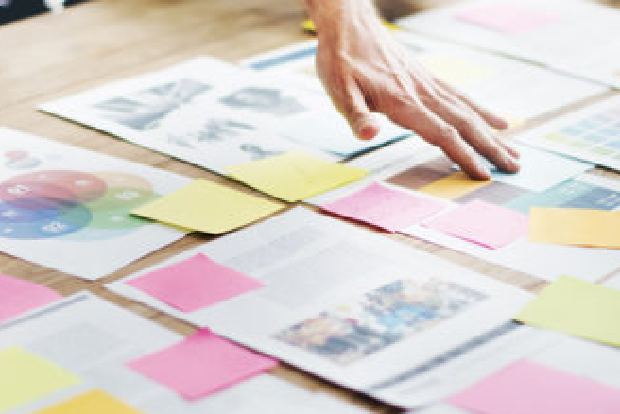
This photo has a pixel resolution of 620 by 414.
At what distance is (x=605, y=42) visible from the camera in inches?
67.3

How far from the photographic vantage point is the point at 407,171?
1356 millimetres

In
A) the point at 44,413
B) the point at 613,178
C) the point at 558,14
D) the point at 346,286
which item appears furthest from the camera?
the point at 558,14

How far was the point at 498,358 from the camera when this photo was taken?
1007 mm

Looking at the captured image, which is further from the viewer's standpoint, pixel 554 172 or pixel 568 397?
pixel 554 172

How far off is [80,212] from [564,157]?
50 cm

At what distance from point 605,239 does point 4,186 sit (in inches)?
22.7

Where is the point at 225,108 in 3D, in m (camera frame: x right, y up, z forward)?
(-0.09, 0.11, 1.49)

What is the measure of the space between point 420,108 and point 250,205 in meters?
0.22

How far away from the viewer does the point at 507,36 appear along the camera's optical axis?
172cm

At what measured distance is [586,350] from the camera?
3.36ft

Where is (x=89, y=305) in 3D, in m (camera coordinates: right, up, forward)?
(-0.18, -0.08, 1.08)

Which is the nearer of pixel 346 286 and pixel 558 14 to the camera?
pixel 346 286

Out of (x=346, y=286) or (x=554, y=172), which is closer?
(x=346, y=286)

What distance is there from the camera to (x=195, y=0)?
1.84 meters

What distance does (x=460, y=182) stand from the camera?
4.35 feet

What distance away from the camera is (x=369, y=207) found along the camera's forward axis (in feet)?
4.15

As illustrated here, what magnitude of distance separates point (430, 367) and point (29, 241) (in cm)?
40

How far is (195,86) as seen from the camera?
5.10ft

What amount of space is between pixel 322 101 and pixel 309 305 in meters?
0.49

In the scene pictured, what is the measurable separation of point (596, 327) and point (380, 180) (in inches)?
13.5

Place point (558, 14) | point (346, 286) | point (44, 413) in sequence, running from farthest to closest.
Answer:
point (558, 14)
point (346, 286)
point (44, 413)

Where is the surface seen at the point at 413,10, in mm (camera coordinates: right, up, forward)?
(140, 268, 1809)
